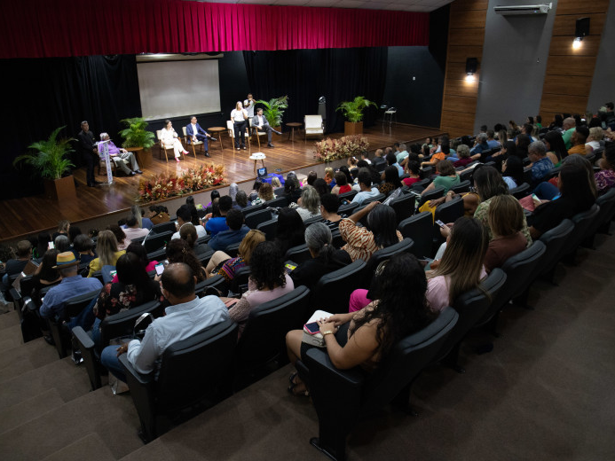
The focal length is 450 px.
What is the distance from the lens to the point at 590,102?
11355mm

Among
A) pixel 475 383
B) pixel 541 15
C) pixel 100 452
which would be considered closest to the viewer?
pixel 100 452

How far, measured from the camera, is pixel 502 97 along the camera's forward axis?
1293 cm

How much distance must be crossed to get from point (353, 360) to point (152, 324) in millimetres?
1035

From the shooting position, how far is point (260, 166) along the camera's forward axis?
10218 millimetres

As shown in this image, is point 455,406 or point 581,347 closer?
point 455,406

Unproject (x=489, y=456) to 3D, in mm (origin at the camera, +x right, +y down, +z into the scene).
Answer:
(892, 1109, 2242)

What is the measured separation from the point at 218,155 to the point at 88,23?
4390mm

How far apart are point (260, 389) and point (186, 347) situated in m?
0.71

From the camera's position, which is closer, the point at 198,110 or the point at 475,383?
the point at 475,383

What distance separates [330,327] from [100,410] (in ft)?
5.22

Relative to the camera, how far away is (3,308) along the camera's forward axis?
509cm

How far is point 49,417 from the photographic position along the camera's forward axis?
2652 millimetres

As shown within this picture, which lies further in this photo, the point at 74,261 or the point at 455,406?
the point at 74,261

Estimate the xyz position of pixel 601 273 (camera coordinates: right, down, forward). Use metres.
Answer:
(2.69, 0.39, 4.19)

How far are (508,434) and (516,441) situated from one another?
2.0 inches

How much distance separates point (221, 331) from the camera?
2.27m

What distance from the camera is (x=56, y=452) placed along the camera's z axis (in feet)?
7.44

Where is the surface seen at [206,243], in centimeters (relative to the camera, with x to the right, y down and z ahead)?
(-101, 13, 451)

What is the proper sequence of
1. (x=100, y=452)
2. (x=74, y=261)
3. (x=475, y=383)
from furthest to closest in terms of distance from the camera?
1. (x=74, y=261)
2. (x=475, y=383)
3. (x=100, y=452)

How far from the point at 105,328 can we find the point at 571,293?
11.8ft

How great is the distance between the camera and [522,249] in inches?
120

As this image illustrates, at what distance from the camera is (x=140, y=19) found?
813 cm
